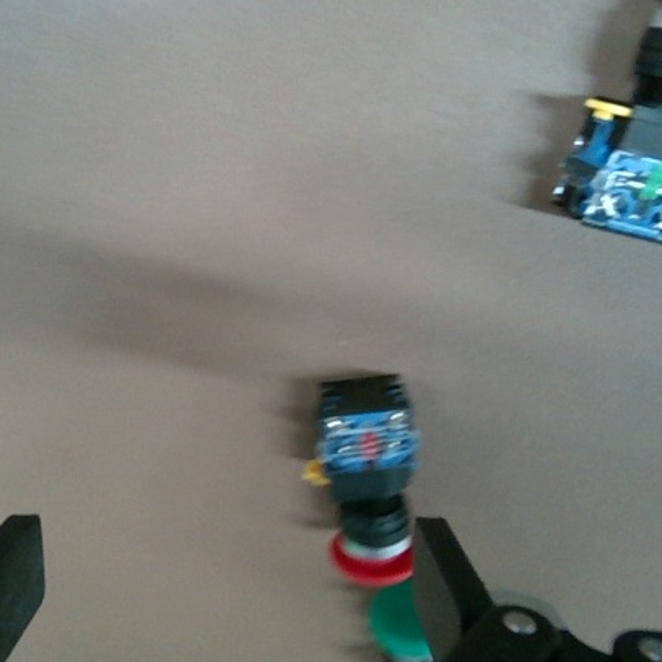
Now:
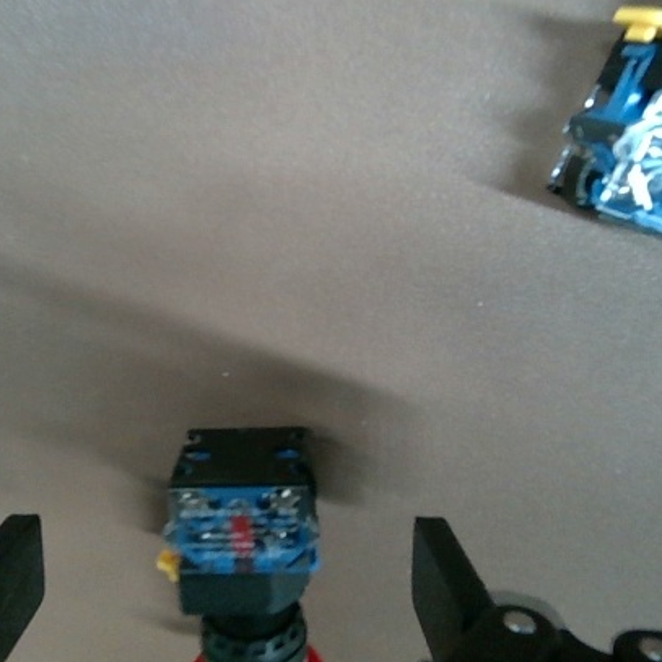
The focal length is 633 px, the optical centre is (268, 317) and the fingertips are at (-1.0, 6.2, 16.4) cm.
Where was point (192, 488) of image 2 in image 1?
[335, 417]
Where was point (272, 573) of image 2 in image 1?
[389, 469]
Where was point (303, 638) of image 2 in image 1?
[407, 516]
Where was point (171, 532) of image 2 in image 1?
[321, 448]
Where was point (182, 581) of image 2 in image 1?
[329, 480]
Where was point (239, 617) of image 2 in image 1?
[369, 501]
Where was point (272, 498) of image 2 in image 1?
[388, 419]
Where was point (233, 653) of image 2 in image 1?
[366, 525]
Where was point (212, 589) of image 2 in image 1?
[349, 483]
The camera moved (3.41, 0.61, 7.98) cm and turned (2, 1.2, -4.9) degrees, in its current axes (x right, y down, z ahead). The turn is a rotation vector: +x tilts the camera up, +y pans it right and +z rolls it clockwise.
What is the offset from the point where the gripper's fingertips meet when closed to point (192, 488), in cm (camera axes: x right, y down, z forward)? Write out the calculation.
In image 1: (335, 417)
Lens distortion: small
With the camera's turn undone = (335, 417) rotated by (-2, -1.2, 4.9) degrees = (312, 444)
Parallax in x = 312 - 192 = 120 px
Pixels from centre = 312 - 268 = 44 px
Depth = (focal length * move right - pixels from centre * move ahead) / parallax = (633 * 3.41 - 44 * 7.98) / 120 = (2158.53 - 351.12) / 120 = 1807.41 / 120 = 15.1 cm
Right of the camera = (x - centre x) * depth / focal length = (192 - 268) * 15.1 / 633 = -1.8 cm
Down from the camera = (y - centre y) * depth / focal length = (488 - 317) * 15.1 / 633 = 4.1 cm
Offset = (right, down, depth) - fingertips = (-1.8, 4.1, 15.1) - (-1.0, 6.2, 16.4) = (-0.8, -2.1, -1.3) cm
Between the fingers? no
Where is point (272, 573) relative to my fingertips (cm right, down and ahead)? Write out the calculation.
In image 1: (389, 469)
Lens distortion: small
With the camera's turn undone = (389, 469) rotated by (-2, -1.2, 4.9) degrees = (362, 501)
Parallax in x = 362 - 272 = 90 px
Pixels from centre = 362 - 268 = 94 px
Depth = (focal length * move right - pixels from centre * move ahead) / parallax = (633 * 3.41 - 94 * 7.98) / 90 = (2158.53 - 750.12) / 90 = 1408.41 / 90 = 15.6 cm
Right of the camera = (x - centre x) * depth / focal length = (272 - 268) * 15.6 / 633 = 0.1 cm
Down from the camera = (y - centre y) * depth / focal length = (573 - 317) * 15.6 / 633 = 6.3 cm
Offset = (right, down, depth) - fingertips = (0.1, 6.3, 15.6) - (-1.0, 6.2, 16.4) = (1.1, 0.1, -0.8) cm
Between the fingers? yes
